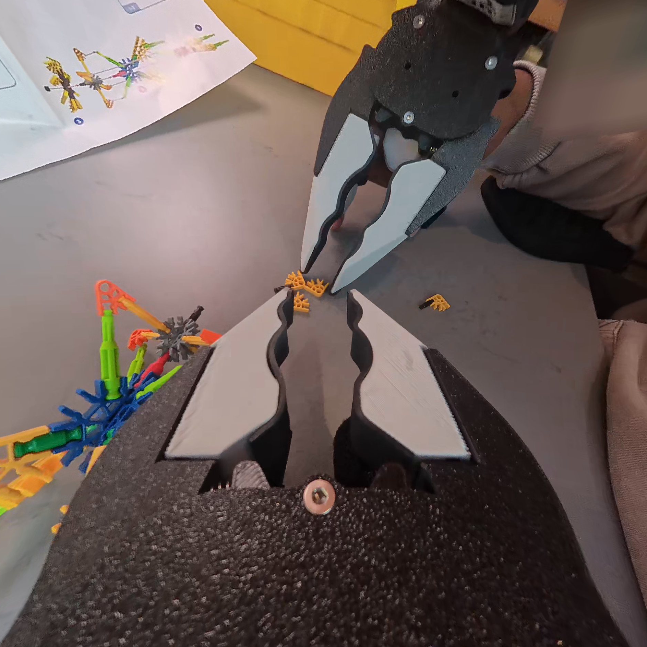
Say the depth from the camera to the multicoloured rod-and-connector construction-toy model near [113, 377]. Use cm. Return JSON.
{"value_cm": 11.5}
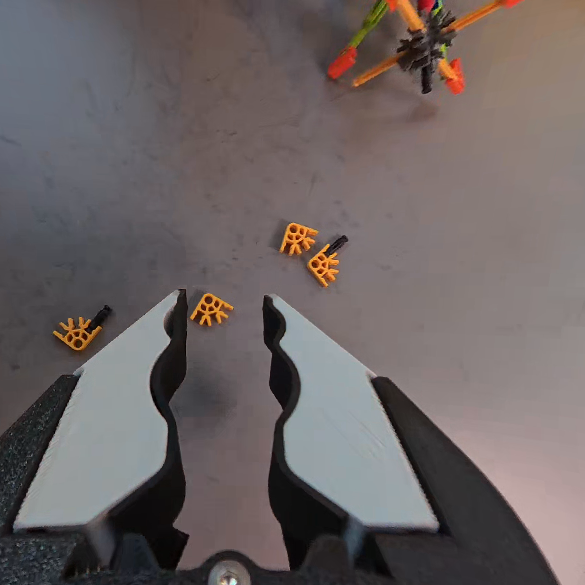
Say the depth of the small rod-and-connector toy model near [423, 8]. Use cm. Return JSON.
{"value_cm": 18.4}
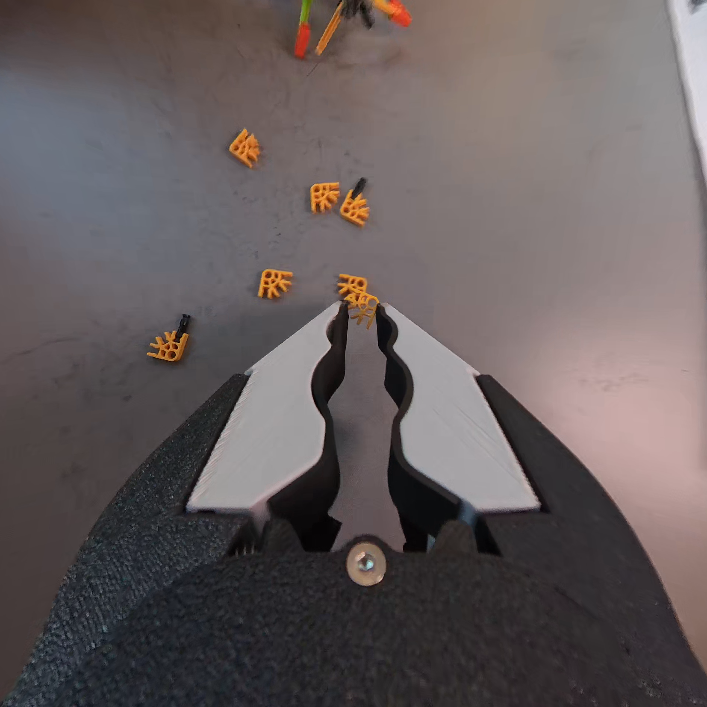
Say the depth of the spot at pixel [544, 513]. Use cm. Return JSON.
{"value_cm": 6.3}
